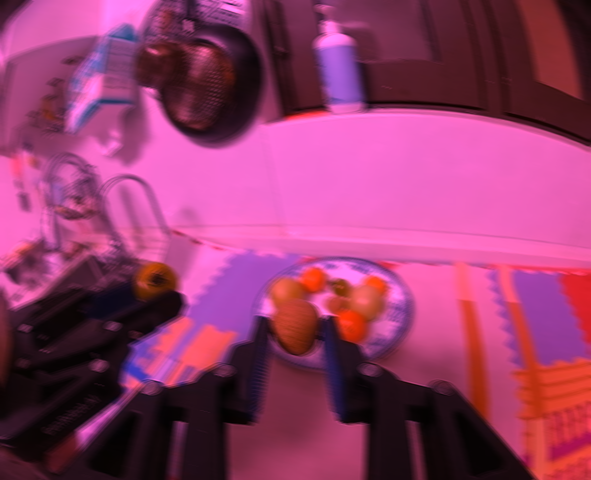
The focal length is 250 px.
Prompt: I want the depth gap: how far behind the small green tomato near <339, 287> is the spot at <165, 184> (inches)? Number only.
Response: 6.8

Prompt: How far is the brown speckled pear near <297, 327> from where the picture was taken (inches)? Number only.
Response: 4.1

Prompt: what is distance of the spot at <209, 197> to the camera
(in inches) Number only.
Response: 19.3

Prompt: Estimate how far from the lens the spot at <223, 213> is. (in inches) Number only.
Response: 19.7

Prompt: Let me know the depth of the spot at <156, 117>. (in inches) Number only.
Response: 16.8

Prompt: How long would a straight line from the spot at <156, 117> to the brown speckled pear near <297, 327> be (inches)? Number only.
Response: 21.1

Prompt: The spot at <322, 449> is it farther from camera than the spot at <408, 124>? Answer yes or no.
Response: No.

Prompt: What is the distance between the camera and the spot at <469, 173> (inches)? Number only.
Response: 11.4

